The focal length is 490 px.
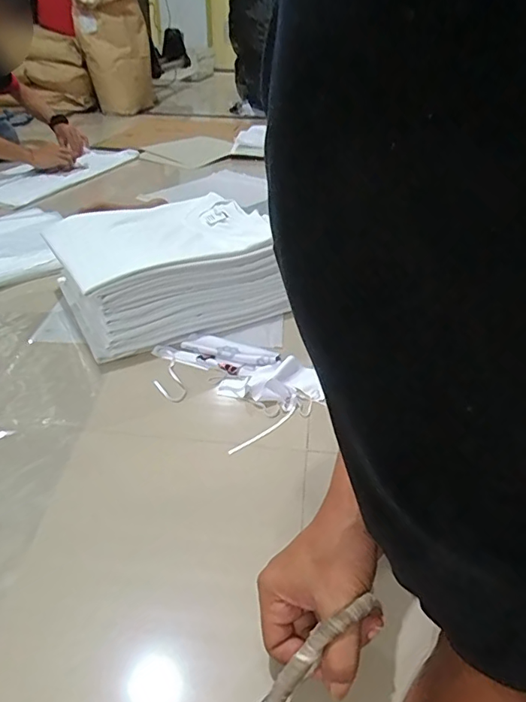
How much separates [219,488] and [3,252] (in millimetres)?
764

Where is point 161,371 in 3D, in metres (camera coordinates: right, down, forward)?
(-0.148, 0.030, 0.711)

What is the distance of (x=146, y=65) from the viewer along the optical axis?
8.260 ft

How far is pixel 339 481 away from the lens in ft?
1.297

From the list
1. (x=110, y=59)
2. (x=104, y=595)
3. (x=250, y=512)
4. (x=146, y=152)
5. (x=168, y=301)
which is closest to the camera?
(x=104, y=595)

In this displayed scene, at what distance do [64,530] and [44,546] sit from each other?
0.023 m

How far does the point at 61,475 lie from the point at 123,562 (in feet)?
0.449

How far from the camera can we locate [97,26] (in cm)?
214.5

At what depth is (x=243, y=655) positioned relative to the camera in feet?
1.318

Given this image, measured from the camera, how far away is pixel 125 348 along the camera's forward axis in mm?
723

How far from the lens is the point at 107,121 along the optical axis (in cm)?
240.6

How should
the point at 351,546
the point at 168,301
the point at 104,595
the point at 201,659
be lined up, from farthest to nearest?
the point at 168,301 > the point at 104,595 > the point at 201,659 > the point at 351,546

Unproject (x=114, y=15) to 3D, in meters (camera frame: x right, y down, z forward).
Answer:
(-0.694, -1.569, 2.290)

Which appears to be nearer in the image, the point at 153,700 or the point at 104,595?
the point at 153,700

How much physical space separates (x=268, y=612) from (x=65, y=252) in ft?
2.019

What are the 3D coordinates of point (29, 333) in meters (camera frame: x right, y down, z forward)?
(-0.371, -0.028, 0.778)

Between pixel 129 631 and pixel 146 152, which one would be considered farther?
pixel 146 152

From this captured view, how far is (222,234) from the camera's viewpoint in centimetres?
81.5

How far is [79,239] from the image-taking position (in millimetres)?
784

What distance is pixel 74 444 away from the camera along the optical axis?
1.944 feet

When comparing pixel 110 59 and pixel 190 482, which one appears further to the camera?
pixel 110 59

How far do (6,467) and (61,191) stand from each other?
1107 mm

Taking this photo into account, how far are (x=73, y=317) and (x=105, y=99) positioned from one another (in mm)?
1931
